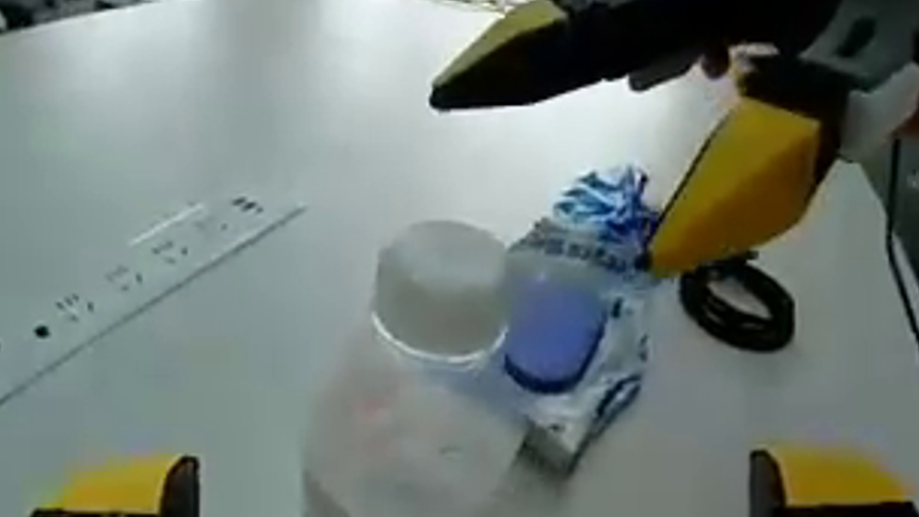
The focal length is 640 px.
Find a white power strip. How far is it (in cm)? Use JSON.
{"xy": [10, 352], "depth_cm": 27.3}
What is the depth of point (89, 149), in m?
0.49
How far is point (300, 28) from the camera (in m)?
0.95
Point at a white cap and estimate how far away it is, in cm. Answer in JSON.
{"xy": [439, 270], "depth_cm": 13.6}
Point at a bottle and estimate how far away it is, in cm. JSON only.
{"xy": [406, 458], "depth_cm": 14.7}
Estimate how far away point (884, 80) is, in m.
0.13
